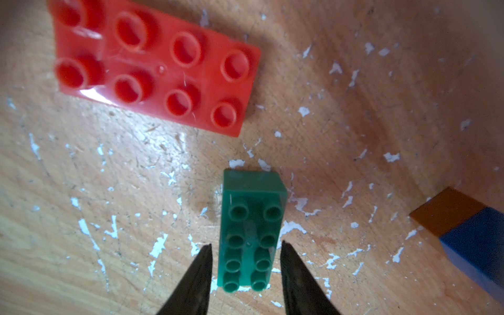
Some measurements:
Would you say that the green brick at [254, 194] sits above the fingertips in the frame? yes
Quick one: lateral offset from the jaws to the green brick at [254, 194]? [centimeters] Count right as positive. 0.3
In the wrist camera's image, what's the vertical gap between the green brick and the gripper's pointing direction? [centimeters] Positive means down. -3.6
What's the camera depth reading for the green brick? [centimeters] 8.2
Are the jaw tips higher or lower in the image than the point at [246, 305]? higher
